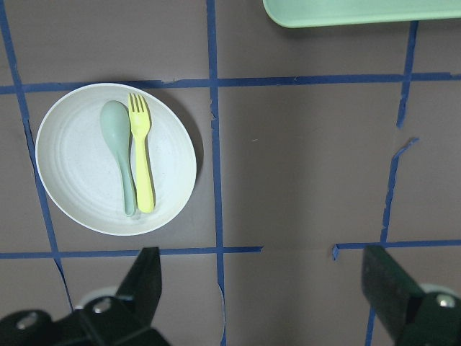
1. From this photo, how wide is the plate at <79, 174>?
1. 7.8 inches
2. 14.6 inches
1
